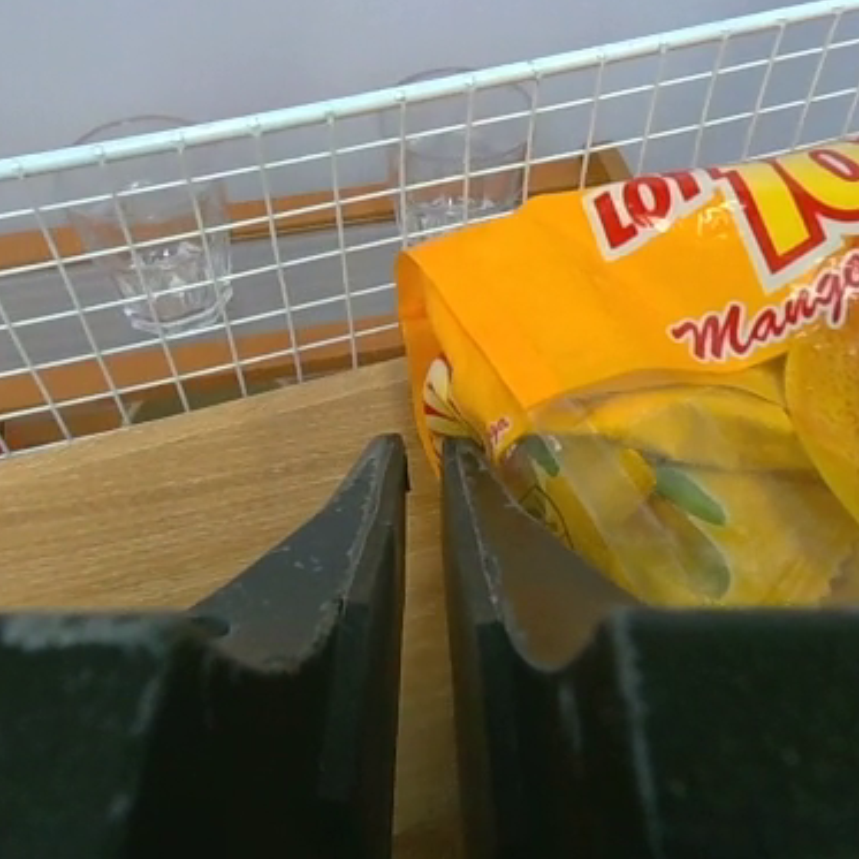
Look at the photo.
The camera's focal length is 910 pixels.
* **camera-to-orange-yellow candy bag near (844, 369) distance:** 5.1 in
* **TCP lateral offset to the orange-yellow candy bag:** 2.4 in right
